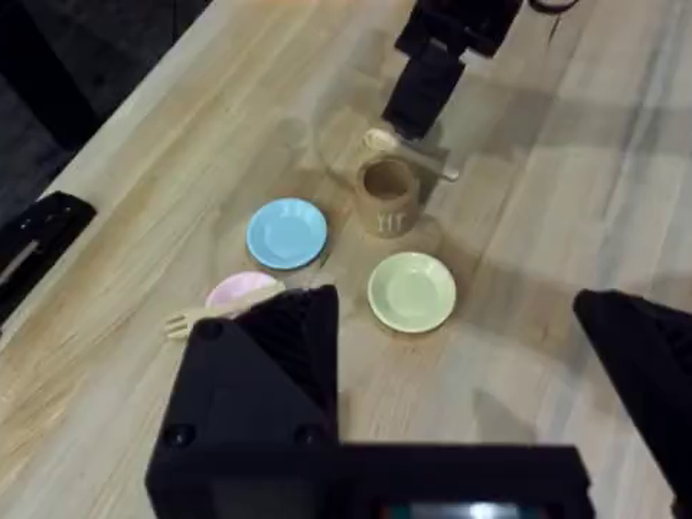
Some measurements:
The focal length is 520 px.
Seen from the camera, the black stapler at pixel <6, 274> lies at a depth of 48.7 centimetres.
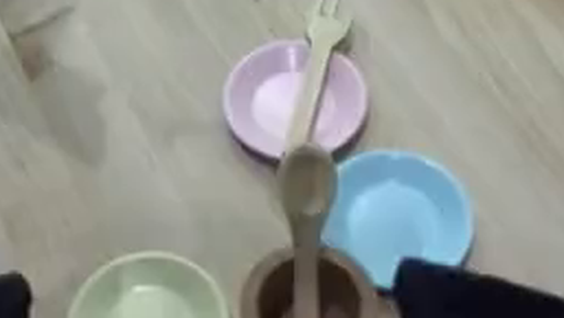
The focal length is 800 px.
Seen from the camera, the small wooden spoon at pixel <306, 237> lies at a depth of 33.3 centimetres.
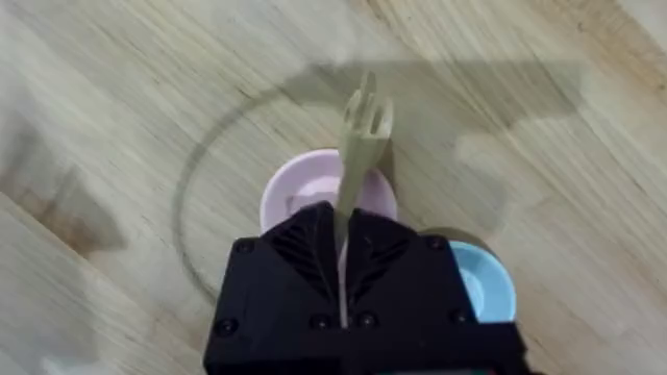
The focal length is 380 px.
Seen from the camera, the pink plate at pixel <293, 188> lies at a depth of 21.9 centimetres.
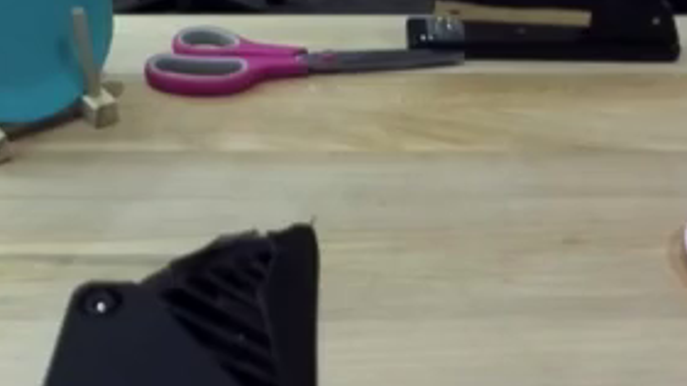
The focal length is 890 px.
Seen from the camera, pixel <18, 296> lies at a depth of 41.7 centimetres.
